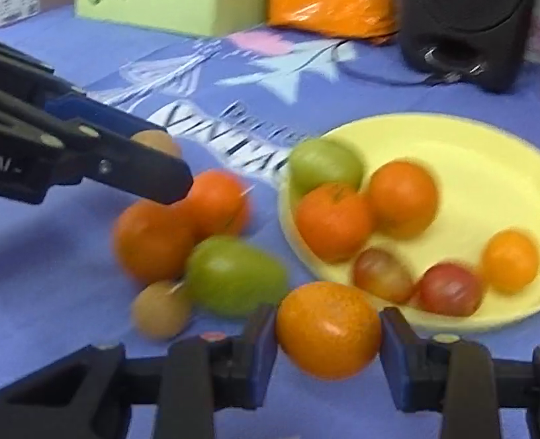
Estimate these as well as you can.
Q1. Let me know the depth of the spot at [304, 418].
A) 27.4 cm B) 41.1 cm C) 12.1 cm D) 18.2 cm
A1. D) 18.2 cm

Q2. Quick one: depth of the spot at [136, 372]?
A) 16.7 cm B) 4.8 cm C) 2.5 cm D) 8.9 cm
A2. D) 8.9 cm

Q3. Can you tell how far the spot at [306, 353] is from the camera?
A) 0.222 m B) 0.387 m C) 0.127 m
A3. C) 0.127 m

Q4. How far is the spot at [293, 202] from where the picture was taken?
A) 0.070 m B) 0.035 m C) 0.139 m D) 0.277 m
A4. D) 0.277 m

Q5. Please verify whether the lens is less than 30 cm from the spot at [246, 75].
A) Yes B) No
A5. B) No

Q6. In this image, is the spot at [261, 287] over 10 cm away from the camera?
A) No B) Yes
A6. B) Yes

